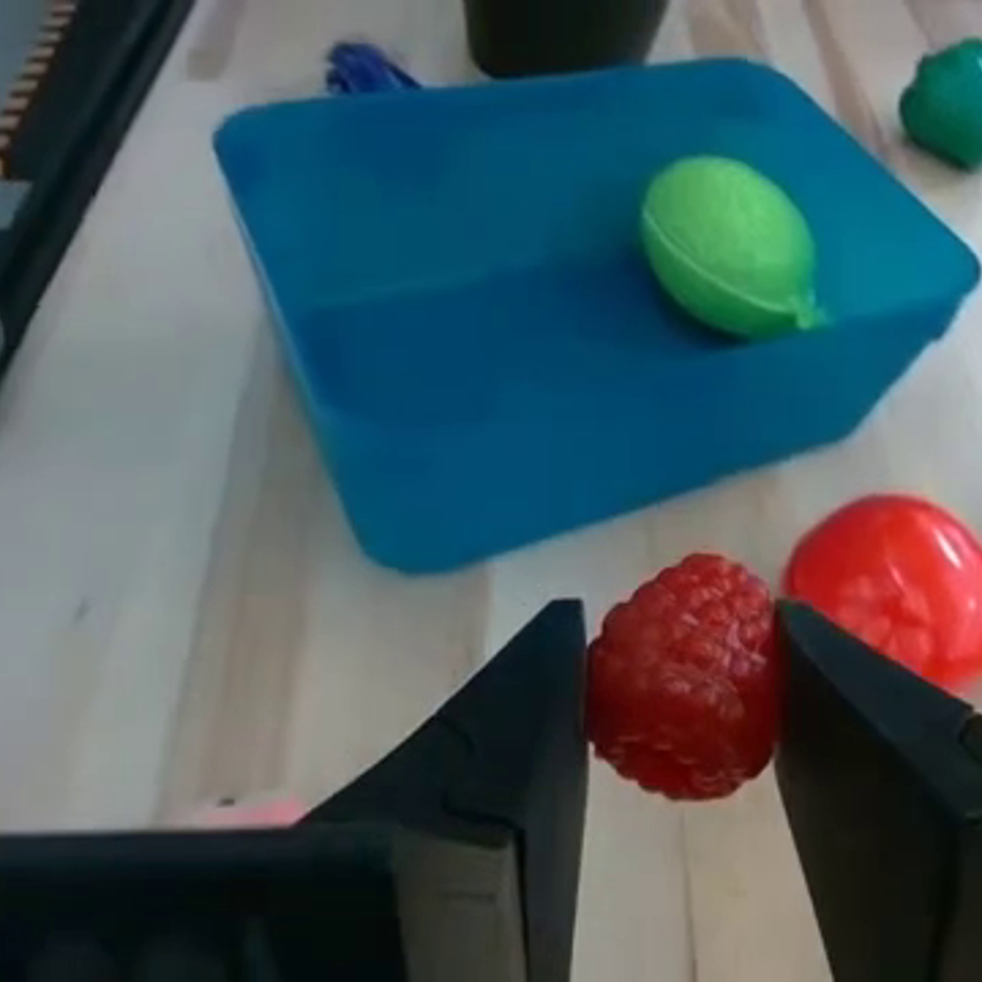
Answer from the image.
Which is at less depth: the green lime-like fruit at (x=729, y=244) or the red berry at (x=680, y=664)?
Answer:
The red berry.
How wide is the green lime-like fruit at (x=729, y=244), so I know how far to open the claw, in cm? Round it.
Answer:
5 cm.
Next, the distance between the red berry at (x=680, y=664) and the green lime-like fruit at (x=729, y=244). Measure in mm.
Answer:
207 mm.
